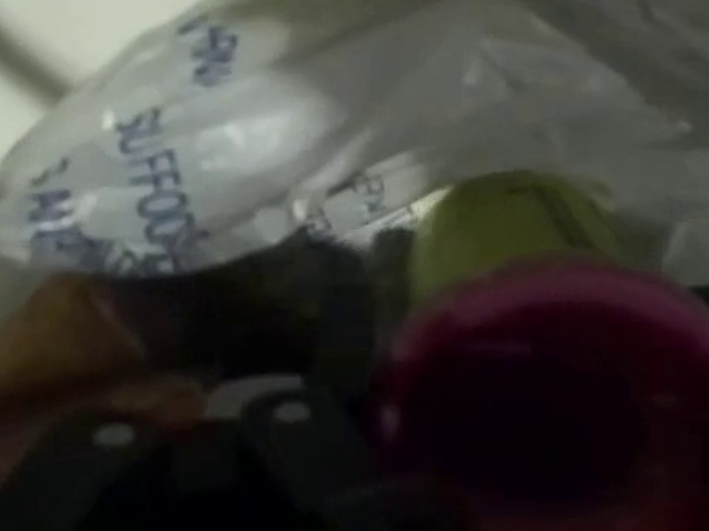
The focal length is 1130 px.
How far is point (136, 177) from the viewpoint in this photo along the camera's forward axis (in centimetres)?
13.0

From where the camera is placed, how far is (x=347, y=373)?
13.7 centimetres

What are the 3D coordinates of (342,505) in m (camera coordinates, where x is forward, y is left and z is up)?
(0.102, 0.001, -0.021)

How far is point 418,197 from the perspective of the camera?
0.594 ft

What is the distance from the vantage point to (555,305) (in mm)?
140

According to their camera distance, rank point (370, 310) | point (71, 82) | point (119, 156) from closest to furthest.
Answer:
point (119, 156) → point (370, 310) → point (71, 82)

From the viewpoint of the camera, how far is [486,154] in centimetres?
17.2

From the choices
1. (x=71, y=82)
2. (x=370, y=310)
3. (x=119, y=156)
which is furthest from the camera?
(x=71, y=82)

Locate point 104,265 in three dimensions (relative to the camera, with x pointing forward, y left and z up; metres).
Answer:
(0.138, 0.031, 0.000)

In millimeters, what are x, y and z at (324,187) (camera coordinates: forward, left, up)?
(142, 4, 10)

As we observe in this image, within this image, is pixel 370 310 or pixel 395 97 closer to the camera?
pixel 395 97

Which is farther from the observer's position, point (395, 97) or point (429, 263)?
point (429, 263)

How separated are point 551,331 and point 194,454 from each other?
0.048m

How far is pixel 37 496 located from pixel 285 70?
0.053 metres

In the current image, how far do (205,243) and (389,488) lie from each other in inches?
1.84

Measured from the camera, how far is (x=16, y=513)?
107 millimetres

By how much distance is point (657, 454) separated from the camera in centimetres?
14.7

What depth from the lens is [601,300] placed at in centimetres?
13.9

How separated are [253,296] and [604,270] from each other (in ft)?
0.188

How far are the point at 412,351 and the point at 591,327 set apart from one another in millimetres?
22

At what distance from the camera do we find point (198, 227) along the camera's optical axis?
135 mm
